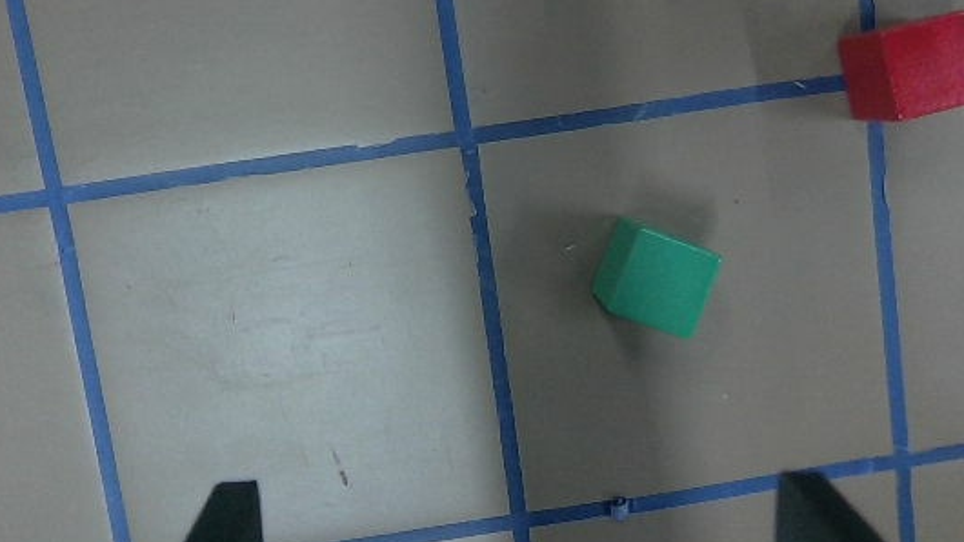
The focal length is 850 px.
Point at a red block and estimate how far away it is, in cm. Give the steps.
Position in the image: (912, 70)
Endpoints: (901, 25), (921, 114)
Span in the image = √((921 - 901)² + (114 - 25)²) = 91 px
Physical span ≈ 4.8 cm
Distance = focal length × physical span / span in the image = 850 × 4.8 / 91 = 44.8 cm
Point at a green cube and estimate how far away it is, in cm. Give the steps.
Position in the image: (653, 279)
Endpoints: (604, 260), (707, 300)
Span in the image = √((707 - 604)² + (300 - 260)²) = 110 px
Physical span ≈ 5.9 cm
Distance = focal length × physical span / span in the image = 850 × 5.9 / 110 = 45.6 cm
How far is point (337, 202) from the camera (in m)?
0.488
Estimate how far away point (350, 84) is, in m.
0.479
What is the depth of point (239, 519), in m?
0.126
